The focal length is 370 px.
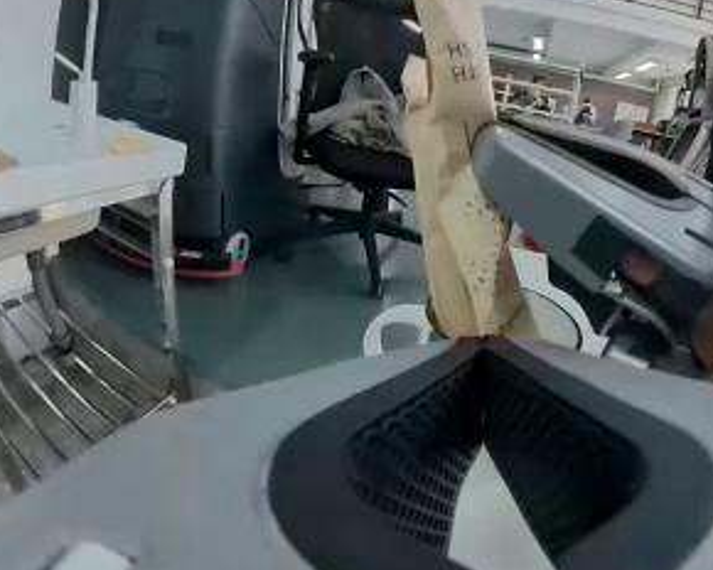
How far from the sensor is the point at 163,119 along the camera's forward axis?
3.322ft

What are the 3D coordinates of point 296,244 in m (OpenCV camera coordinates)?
(-0.239, -0.154, 1.540)

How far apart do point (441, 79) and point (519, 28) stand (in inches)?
252.34

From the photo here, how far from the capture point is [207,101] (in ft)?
3.253

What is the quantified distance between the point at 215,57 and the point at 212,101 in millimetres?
123

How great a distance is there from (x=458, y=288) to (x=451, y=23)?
0.385 ft

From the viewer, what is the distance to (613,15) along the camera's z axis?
352.8 centimetres

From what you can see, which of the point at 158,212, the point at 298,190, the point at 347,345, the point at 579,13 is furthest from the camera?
the point at 579,13

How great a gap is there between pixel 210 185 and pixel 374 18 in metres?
0.894

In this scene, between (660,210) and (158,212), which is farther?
(158,212)

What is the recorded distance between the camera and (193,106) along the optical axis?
39.23 inches

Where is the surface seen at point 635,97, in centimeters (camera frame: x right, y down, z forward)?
(417.9, -270.8, 405.5)

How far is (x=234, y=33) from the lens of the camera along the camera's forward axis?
0.923 metres

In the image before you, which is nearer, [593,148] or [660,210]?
[660,210]

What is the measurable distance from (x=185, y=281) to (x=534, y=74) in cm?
572.9

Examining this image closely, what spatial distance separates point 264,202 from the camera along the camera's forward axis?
1349 millimetres

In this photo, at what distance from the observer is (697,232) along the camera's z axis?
0.292 ft

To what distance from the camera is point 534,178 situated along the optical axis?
0.389ft

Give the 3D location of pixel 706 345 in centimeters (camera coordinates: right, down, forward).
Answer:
(11.1, 3.0, 9.3)

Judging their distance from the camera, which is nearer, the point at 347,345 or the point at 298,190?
the point at 347,345

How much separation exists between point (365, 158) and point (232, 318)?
1.999ft

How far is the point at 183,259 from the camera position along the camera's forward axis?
1.158 meters

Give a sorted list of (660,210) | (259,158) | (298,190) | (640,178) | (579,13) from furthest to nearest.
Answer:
(579,13), (298,190), (259,158), (640,178), (660,210)
